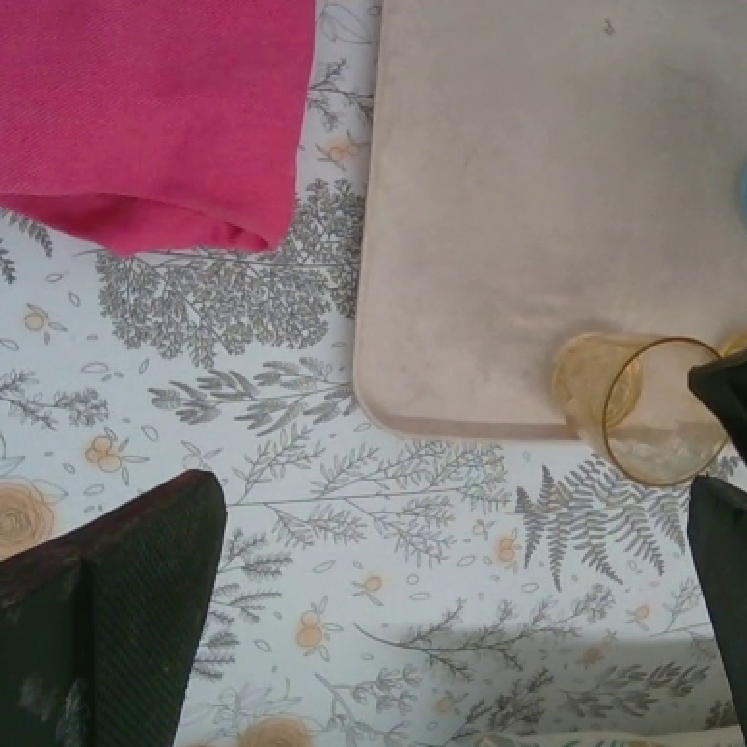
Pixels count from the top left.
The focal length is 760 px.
To retreat from the pink cloth @ (68, 64), should a gripper at the image's centre head left or right in the picture?
right
Would someone who claims the tray @ (570, 161) lies right of the image centre be mistaken?
no
Assuming x increases rightward, does the pink cloth @ (68, 64) have a smaller x-coordinate than the image's centre pixel?
yes
Swinging the camera right or left: which one points it more at the tray @ (570, 161)?
right
